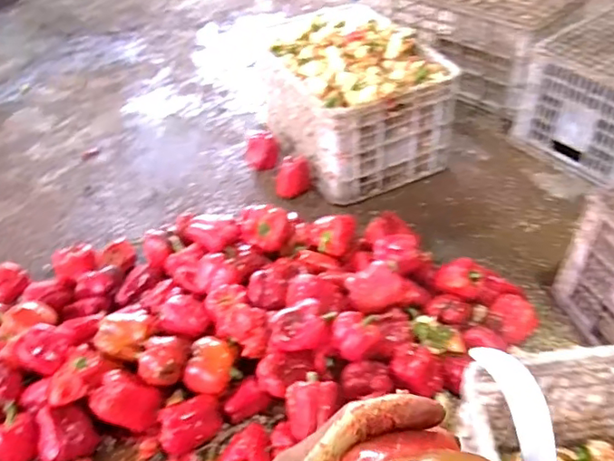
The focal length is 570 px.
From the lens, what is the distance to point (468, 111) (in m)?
1.63

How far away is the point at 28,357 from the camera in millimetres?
940

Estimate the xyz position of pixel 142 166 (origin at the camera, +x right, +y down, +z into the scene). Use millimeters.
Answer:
(-443, -173, 1546)

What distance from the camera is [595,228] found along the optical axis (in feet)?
3.17

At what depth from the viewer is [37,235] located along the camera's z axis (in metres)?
1.33

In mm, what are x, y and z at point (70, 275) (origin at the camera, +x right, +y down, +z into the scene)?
(-484, 93, 1170)

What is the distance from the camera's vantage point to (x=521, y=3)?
151.1cm

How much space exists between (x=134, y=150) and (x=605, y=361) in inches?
50.70

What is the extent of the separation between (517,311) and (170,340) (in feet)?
2.08

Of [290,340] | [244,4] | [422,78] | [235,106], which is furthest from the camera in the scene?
[244,4]

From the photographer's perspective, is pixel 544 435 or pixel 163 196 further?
pixel 163 196

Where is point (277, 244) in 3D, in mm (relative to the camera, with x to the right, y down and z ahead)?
(-59, 30, 1149)

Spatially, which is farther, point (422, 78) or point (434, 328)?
point (422, 78)

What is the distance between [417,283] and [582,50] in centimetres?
71.4

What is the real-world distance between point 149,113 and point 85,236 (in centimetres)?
53.4

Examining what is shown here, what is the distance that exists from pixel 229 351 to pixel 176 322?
119mm

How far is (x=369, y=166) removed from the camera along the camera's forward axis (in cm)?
133.1

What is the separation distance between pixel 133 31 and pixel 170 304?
58.35 inches

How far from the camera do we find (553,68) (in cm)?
132.6

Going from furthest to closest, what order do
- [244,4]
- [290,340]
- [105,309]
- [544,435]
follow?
[244,4] > [105,309] > [290,340] > [544,435]

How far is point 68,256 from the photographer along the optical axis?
46.08 inches

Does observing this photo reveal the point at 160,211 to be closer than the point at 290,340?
No

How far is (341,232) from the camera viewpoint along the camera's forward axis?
45.21 inches
